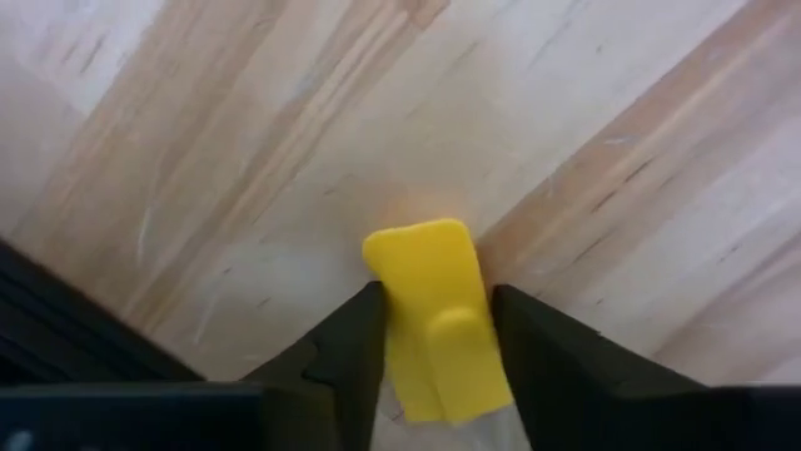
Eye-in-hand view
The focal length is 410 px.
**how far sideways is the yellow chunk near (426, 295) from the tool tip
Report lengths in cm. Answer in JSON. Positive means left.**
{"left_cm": 0.5}

